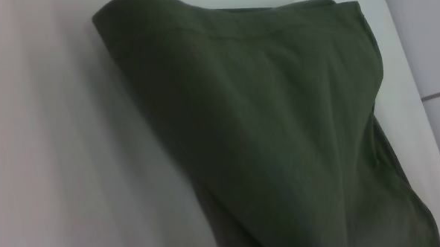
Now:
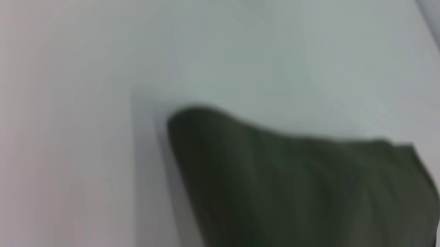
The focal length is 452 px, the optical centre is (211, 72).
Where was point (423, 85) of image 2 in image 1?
out of view
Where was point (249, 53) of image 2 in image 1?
out of view
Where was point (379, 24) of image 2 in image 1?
out of view
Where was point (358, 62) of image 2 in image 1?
out of view
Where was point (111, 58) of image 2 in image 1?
out of view
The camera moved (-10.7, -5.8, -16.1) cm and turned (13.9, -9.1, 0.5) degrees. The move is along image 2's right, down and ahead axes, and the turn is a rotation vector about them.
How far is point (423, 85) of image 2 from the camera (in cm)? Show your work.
Match in image 1: out of view, so can't triangulate
Depth by eye ~ 71.1 cm
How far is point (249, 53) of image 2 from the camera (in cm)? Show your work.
Match in image 1: out of view, so can't triangulate
Depth by eye ~ 38.4 cm
